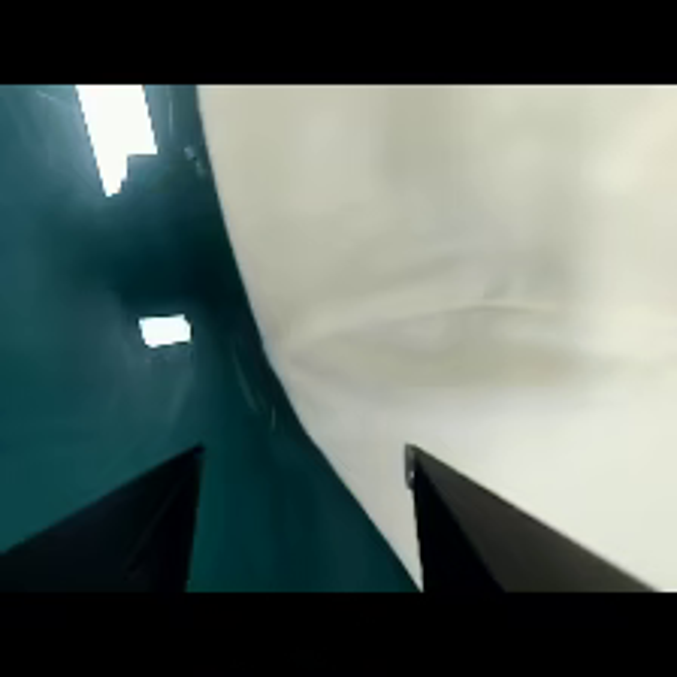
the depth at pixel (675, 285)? Approximately 19.8 centimeters.
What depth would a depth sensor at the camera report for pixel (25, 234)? Maybe 16.2 centimeters.
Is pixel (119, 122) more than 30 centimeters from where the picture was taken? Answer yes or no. No.
